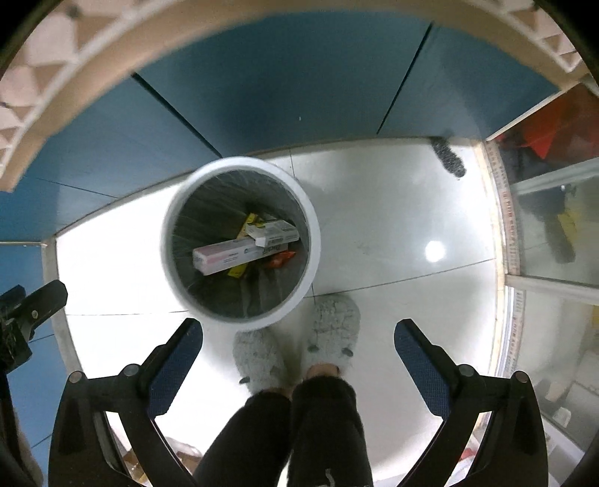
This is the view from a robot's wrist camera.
- The round white bin at (167, 239) nearer to the lens than the surface at (274, 374)? Write 1 for yes and 0 for no.
- 1
- which one is more distant the orange wrapper at (279, 258) or the surface at (303, 375)
Reply in plain English.
- Of the pair the orange wrapper at (279, 258) and the surface at (303, 375), the one farther out is the surface at (303, 375).
- camera to the surface at (449, 344) distance pls
Reply in plain English.
- The surface at (449, 344) has a depth from the camera of 52.7 cm.
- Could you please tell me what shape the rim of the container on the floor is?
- Round
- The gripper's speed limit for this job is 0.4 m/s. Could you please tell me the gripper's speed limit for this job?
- 0.4 m/s
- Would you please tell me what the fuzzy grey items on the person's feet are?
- A pair of slippers
- If you measured straight from the surface at (274, 374) to the orange wrapper at (279, 258) with a ruler, what would you get? Reply in plain English.
- The real-world distance between the surface at (274, 374) and the orange wrapper at (279, 258) is approximately 27.2 cm.
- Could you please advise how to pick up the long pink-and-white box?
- Grip it gently across its narrow sides so that the box is not crushed.
